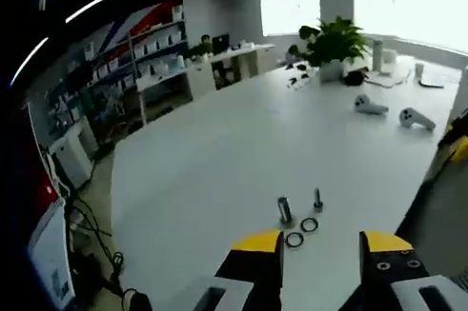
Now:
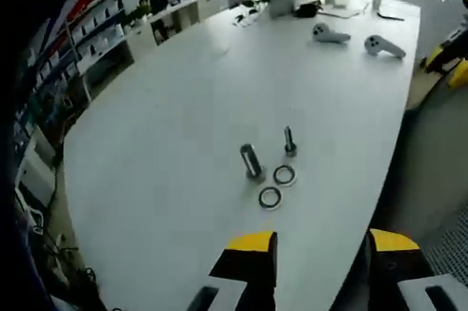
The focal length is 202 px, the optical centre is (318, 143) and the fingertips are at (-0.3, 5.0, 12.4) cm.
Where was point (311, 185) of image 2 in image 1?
[329, 236]
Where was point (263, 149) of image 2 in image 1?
[294, 202]
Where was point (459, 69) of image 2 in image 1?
[463, 147]
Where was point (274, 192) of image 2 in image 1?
[299, 237]
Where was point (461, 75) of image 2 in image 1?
[464, 152]
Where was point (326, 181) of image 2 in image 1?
[342, 234]
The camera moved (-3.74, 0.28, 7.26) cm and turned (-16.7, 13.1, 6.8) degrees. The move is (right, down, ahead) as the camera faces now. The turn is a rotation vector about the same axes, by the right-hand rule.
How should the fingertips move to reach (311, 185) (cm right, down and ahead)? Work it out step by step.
In image 1: (329, 236)
Lens distortion: too large to triangulate
Estimated depth ≈ 29.1 cm
Right of the camera = (x - centre x) × depth / focal length = (311 - 318) × 29.1 / 202 = -1.0 cm
Down from the camera = (y - centre y) × depth / focal length = (185 - 143) × 29.1 / 202 = 6.1 cm
Offset = (right, down, depth) - fingertips = (-1.0, 6.1, 29.1) - (-0.3, 5.0, 12.4) = (-0.7, 1.1, 16.7) cm
Would the fingertips close on that exact spot? no
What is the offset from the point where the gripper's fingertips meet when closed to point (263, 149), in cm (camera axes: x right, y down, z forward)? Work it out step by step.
In image 1: (294, 202)
Lens distortion: too large to triangulate
Estimated depth ≈ 32.8 cm
Right of the camera ≈ -9.1 cm
Down from the camera ≈ 1.0 cm
Offset = (right, down, depth) - fingertips = (-9.1, 1.0, 32.8) - (-0.3, 5.0, 12.4) = (-8.8, -4.0, 20.4) cm
Would the fingertips close on that exact spot? no
